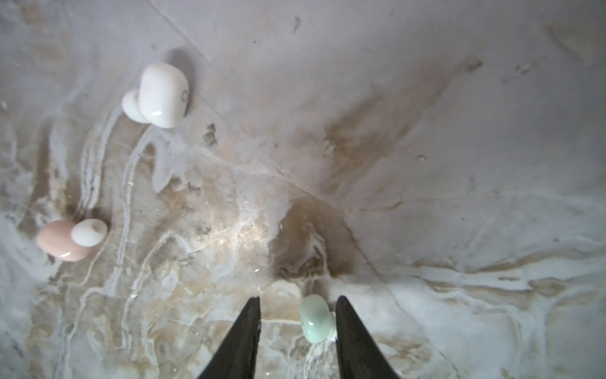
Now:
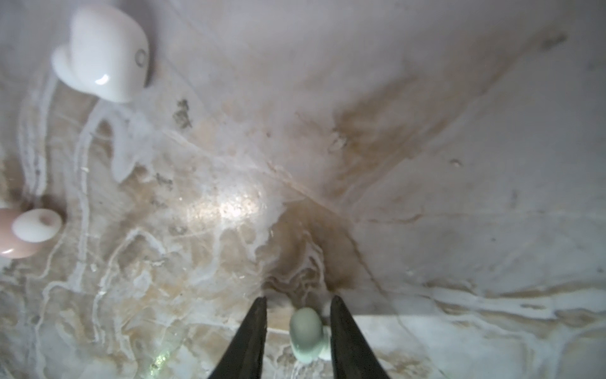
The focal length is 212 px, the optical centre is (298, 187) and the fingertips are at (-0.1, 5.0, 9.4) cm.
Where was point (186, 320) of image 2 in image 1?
[207, 317]
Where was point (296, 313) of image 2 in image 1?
[305, 301]
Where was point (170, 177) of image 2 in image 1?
[199, 185]
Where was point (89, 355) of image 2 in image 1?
[115, 364]
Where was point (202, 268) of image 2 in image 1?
[222, 264]
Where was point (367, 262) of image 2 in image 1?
[362, 247]
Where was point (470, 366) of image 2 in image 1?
[467, 345]
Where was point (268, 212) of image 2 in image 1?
[278, 209]
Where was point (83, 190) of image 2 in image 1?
[127, 201]
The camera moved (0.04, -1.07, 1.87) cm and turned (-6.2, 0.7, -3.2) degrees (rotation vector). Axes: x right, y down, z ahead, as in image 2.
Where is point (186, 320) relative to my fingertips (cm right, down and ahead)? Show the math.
In image 1: (207, 317)
Lens distortion: small
With the camera's turn undone = (207, 317) rotated by (6.2, -0.7, 3.2) degrees = (203, 283)
Shift in y = 283 - 320 = -37 px
Pixels from centre = 283 - 187 = 96 px
Depth = (focal length * move down - pixels from centre * move ahead) / shift = (212 * (-1.07) - 96 * 1.87) / (-37) = (-226.84 - 179.52) / (-37) = -406.36 / (-37) = 11.0 cm
Right of the camera: about -5.8 cm
Down from the camera: about 6.4 cm
From the fingertips = (right, down, depth) - fingertips = (-5.8, 6.4, 11.0) - (-0.1, 5.0, 9.4) = (-5.7, 1.4, 1.6) cm
If I closed now, would that point be between the fingertips? no
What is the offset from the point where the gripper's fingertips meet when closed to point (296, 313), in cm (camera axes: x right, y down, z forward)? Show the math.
In image 1: (305, 301)
Lens distortion: small
With the camera's turn undone = (305, 301) rotated by (6.2, -0.7, 3.2) degrees = (297, 273)
Shift in y = 273 - 313 = -40 px
Pixels from centre = 273 - 187 = 86 px
Depth = (focal length * move down - pixels from centre * move ahead) / shift = (212 * (-1.07) - 86 * 1.87) / (-40) = (-226.84 - 160.82) / (-40) = -387.66 / (-40) = 9.7 cm
Right of the camera: about -0.1 cm
Down from the camera: about 5.4 cm
From the fingertips = (right, down, depth) - fingertips = (-0.1, 5.4, 9.7) - (-0.1, 5.0, 9.4) = (0.0, 0.4, 0.3) cm
If I closed now, would that point be between the fingertips? yes
